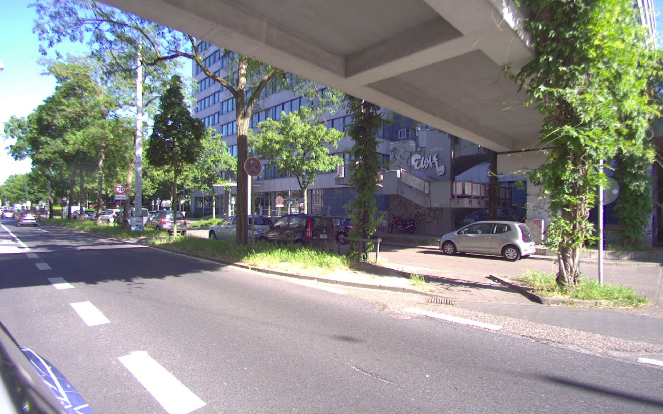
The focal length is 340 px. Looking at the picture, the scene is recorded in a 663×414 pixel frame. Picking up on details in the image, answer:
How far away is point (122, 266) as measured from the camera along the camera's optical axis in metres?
9.83

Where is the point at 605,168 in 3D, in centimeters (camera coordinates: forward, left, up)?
(689, -557, 72)

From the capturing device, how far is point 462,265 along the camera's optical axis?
11.5m

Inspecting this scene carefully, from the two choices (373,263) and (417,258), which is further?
(417,258)

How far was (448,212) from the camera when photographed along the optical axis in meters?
20.4

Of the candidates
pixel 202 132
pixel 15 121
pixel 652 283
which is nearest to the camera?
pixel 652 283

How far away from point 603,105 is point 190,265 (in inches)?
417

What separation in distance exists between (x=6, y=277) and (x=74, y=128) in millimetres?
27195

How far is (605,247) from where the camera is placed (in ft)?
22.7

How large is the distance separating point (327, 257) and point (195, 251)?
541 cm

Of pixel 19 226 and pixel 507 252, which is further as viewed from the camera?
pixel 19 226

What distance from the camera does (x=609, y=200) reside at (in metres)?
6.93

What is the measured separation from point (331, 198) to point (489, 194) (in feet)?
71.6

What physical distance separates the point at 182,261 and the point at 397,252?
30.3ft

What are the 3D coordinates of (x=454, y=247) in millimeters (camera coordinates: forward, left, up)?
(14392, -5365, -1679)

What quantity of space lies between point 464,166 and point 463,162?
29.0 inches

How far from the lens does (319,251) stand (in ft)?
35.5

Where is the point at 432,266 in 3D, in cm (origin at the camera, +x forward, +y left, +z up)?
(1113, -342, -189)

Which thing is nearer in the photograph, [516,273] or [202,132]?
[516,273]

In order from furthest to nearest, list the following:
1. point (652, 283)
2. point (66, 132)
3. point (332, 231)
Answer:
1. point (66, 132)
2. point (332, 231)
3. point (652, 283)

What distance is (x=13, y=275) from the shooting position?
8.01 metres

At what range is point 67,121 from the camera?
93.5 feet

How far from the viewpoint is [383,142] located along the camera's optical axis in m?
10.8
